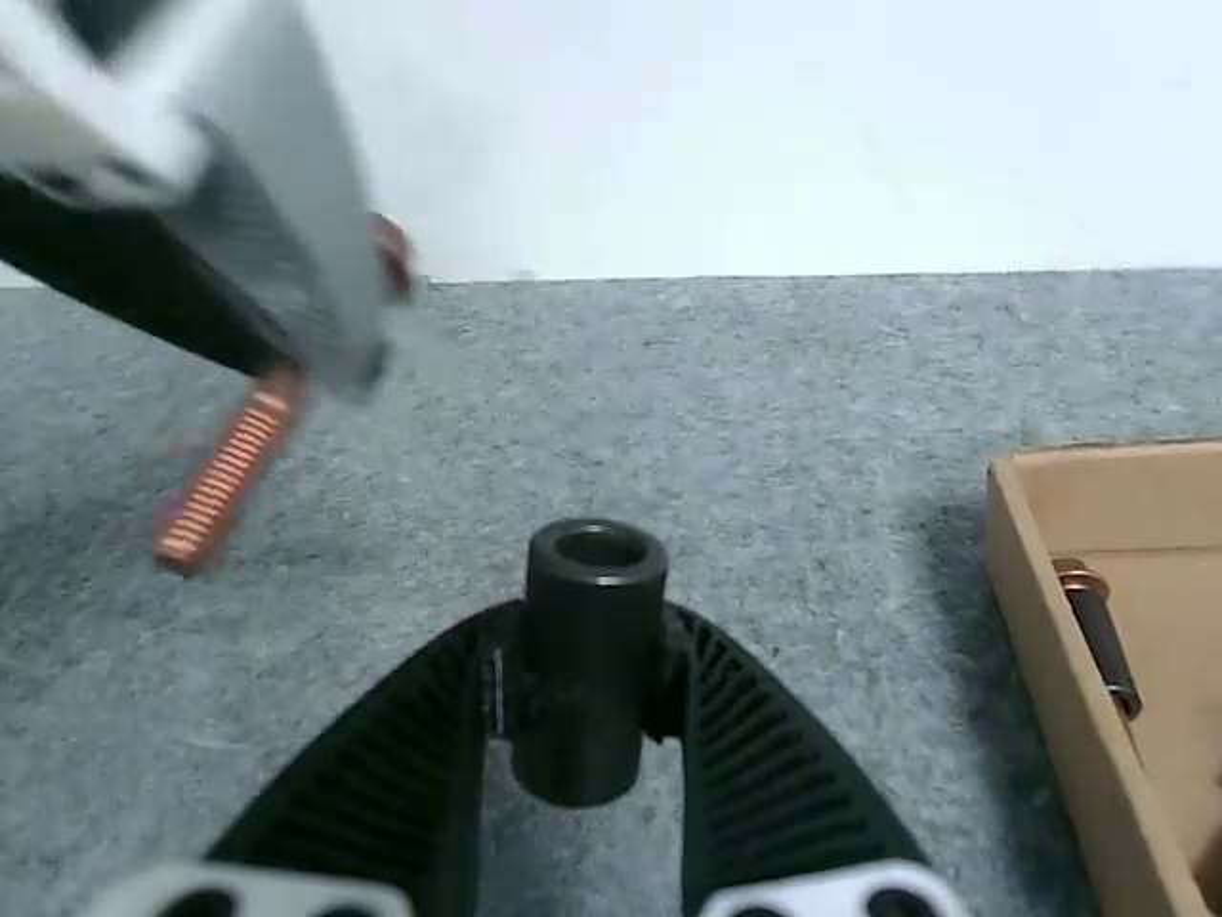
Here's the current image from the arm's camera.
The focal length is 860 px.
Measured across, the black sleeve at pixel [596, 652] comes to 0.022 metres.
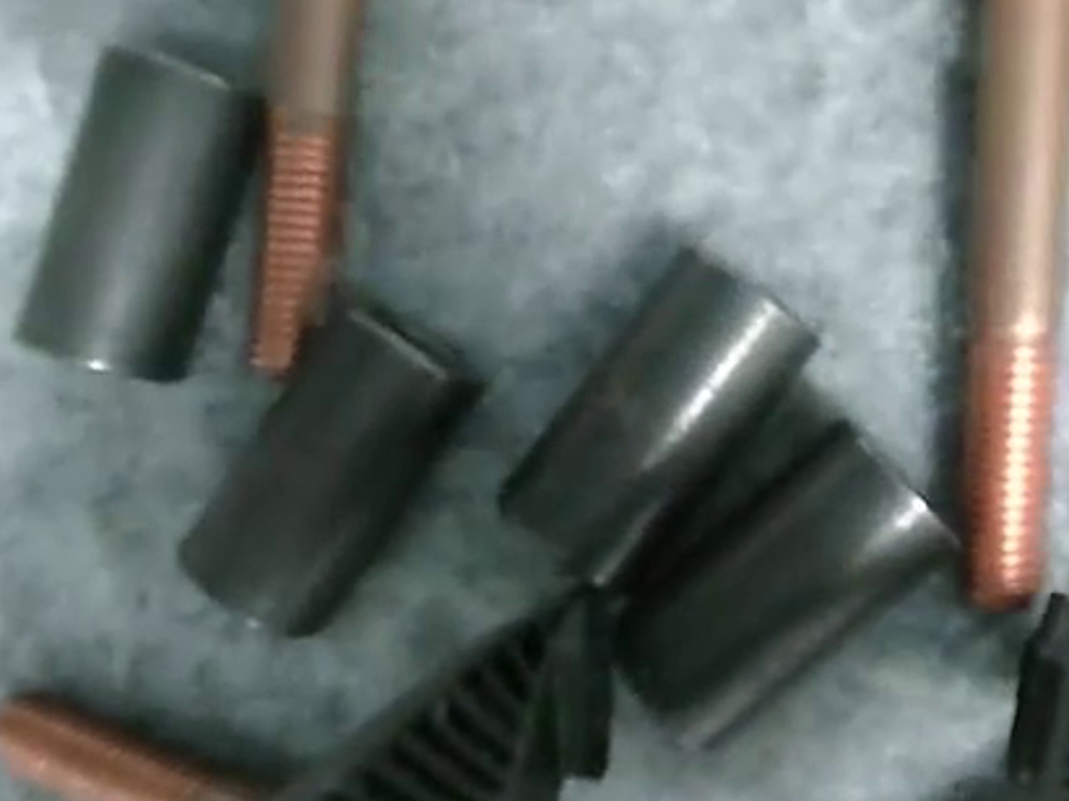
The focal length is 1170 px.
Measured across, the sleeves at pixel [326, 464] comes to 0.017 metres.
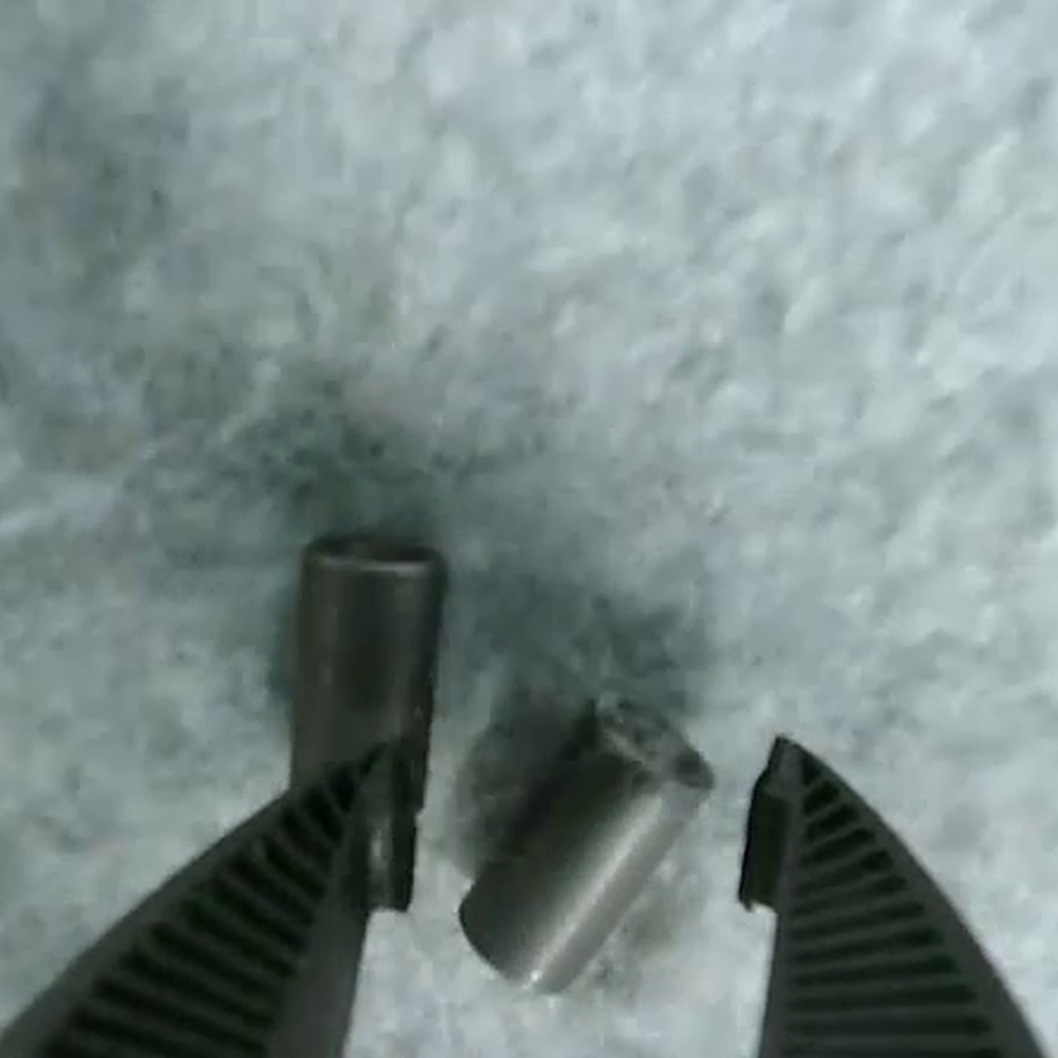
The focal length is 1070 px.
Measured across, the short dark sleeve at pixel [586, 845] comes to 0.017 metres.
